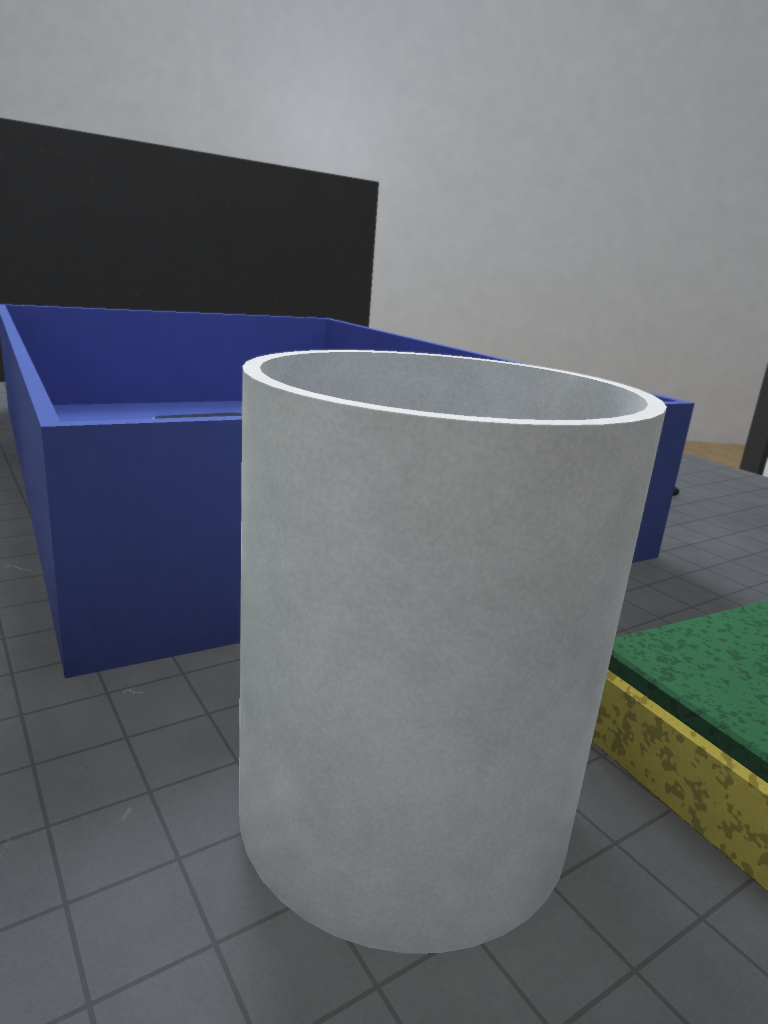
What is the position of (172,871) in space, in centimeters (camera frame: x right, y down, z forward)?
(-4.3, 7.4, 13.8)

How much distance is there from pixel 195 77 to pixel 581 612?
3883mm

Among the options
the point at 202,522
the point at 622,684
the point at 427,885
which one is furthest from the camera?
the point at 202,522

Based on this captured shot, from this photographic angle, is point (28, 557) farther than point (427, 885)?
Yes

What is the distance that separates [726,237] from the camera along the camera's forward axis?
362.4 cm

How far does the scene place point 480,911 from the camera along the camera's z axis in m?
0.125

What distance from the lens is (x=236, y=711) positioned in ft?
0.617

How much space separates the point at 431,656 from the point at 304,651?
22 mm

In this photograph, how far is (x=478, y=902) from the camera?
12.3 cm

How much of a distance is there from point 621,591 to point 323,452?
5.9 centimetres

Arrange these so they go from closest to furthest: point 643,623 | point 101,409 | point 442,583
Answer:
point 442,583 < point 643,623 < point 101,409

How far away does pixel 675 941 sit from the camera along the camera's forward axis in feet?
0.433

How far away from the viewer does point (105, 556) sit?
7.48 inches

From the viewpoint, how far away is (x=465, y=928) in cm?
12.5

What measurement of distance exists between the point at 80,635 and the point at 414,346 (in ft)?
1.121

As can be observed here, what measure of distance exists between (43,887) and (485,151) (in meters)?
3.840

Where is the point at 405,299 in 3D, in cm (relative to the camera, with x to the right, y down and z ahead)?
(11.7, -115.2, 363.8)

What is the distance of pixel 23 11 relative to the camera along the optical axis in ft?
10.182

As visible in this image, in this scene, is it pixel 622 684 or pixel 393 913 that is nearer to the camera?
pixel 393 913

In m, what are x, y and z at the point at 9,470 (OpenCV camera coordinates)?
(-0.205, -0.023, 0.368)

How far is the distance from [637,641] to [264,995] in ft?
0.398

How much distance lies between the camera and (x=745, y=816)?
0.146 meters

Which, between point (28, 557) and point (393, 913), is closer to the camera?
point (393, 913)
